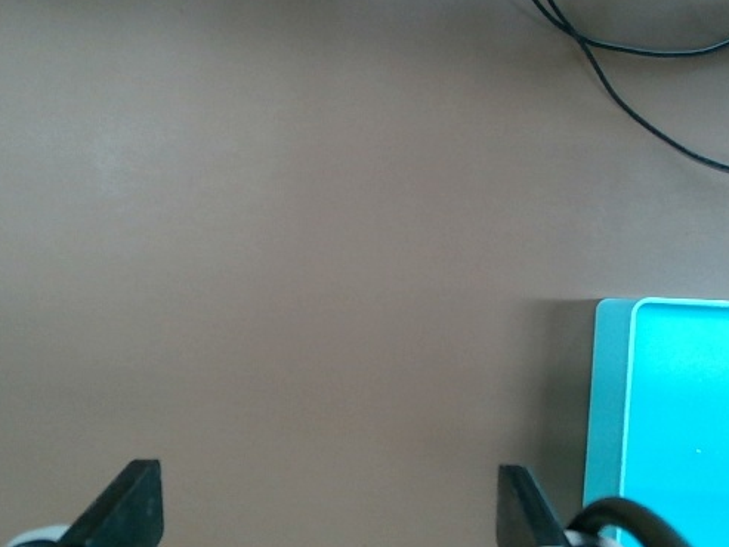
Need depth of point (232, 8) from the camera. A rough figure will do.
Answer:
56 cm
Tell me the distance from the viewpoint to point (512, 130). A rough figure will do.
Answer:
56 cm
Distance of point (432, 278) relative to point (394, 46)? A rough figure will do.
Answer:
23 cm
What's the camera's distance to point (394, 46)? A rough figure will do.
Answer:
56 cm
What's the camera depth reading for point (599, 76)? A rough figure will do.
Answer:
55 cm
